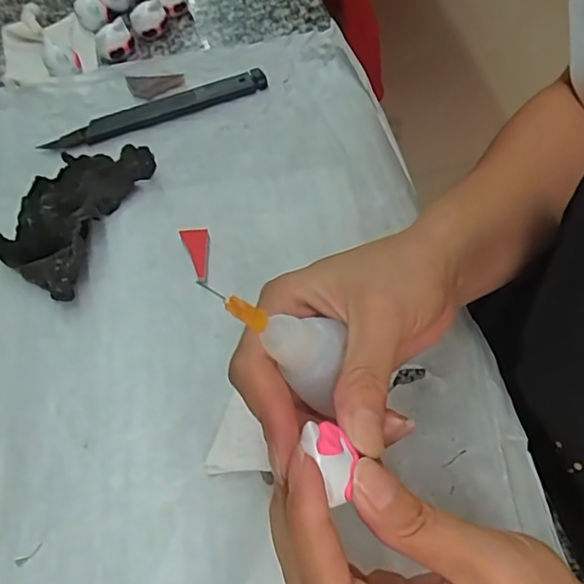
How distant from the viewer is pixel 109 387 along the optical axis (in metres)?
0.299

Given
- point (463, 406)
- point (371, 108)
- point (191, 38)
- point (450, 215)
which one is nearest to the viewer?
point (450, 215)

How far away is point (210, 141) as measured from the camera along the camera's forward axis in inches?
14.90

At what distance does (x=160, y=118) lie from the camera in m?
0.386

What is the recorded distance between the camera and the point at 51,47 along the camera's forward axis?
40.5 cm

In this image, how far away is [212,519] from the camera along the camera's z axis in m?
0.261

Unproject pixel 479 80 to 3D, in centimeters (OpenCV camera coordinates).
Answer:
(59.9, -67.1, 182.5)

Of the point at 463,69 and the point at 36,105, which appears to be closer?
the point at 36,105

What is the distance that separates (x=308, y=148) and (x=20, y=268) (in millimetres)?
182

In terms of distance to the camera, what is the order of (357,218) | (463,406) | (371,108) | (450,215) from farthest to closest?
1. (371,108)
2. (357,218)
3. (463,406)
4. (450,215)

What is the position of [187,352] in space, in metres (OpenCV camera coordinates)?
(-0.055, 0.033, 0.305)

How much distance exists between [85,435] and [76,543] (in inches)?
2.01

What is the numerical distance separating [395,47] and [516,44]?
2.422 feet

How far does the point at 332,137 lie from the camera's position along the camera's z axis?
368mm

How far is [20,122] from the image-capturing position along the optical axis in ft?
1.307

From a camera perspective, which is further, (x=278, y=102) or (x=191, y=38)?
(x=191, y=38)

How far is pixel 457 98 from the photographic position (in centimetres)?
178.5

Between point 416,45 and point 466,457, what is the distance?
4.881ft

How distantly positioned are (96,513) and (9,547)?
4.1 centimetres

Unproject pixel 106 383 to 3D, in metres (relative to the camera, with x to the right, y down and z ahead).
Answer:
(-0.096, 0.048, 0.300)

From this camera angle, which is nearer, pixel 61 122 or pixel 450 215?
pixel 450 215

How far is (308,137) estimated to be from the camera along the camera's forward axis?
0.370 metres

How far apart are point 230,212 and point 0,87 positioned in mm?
197
